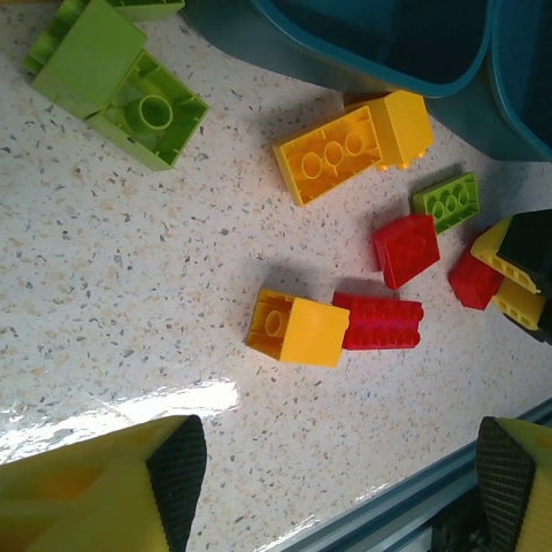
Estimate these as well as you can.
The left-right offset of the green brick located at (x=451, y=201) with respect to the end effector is 7.9 centimeters right.
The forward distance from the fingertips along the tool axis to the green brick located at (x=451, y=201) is 24.7 centimeters.
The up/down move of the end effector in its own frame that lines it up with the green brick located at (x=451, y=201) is 2.7 centimeters down.
